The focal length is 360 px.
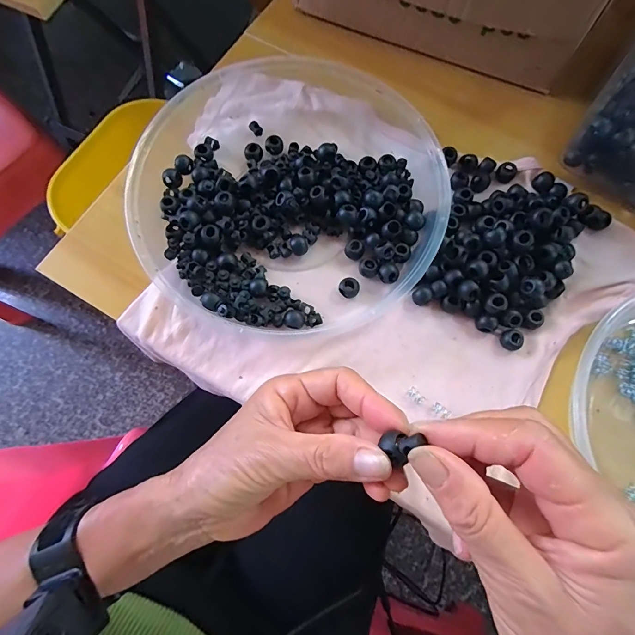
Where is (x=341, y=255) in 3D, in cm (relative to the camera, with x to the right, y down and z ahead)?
(1.9, -5.0, 29.6)

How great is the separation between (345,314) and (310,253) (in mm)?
60

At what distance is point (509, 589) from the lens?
13.1cm

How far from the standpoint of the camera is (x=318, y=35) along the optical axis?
377 millimetres

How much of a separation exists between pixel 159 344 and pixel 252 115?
0.714 feet

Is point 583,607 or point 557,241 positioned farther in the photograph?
point 557,241

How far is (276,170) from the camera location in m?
0.287

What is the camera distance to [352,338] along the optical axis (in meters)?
0.275

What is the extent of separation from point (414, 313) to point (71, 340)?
2.652 ft

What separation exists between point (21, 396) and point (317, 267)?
809 millimetres

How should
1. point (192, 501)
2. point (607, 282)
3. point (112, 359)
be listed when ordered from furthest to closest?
point (112, 359)
point (607, 282)
point (192, 501)

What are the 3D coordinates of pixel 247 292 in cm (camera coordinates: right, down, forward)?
(-5.3, -1.9, 27.5)

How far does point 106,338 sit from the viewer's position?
805mm

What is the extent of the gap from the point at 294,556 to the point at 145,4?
2.955 feet

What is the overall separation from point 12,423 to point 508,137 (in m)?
0.979

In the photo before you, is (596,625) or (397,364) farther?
(397,364)

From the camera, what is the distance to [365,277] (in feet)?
0.945

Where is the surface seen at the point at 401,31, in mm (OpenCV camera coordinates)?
(79, -269, 342)

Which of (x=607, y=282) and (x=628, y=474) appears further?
(x=607, y=282)

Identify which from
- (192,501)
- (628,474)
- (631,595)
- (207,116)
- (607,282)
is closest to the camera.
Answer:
(631,595)

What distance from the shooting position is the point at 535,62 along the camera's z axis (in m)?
0.323

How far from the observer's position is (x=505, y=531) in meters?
0.135

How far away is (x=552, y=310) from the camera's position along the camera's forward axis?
279 millimetres
